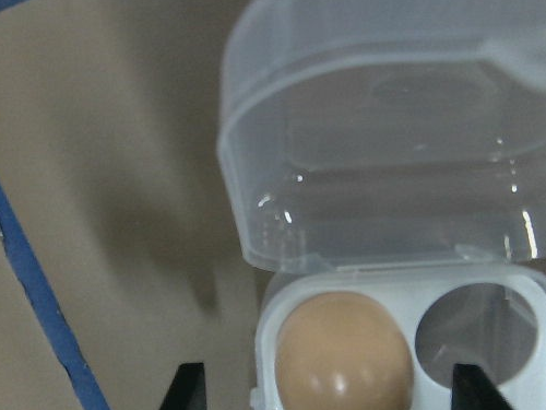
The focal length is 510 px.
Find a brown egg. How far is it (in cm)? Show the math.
Pixel: (343, 354)
Opposite edges: (275, 374), (412, 374)
Span in the image = 412 - 275 = 137 px
Real span ≈ 3.9 cm
Depth = focal length * real span / span in the image = 510 * 3.9 / 137 = 14.5 cm
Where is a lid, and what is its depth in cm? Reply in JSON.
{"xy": [423, 108], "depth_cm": 18.2}
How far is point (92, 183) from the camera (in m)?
0.19
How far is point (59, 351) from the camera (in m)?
0.20
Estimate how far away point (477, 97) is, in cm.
18.2
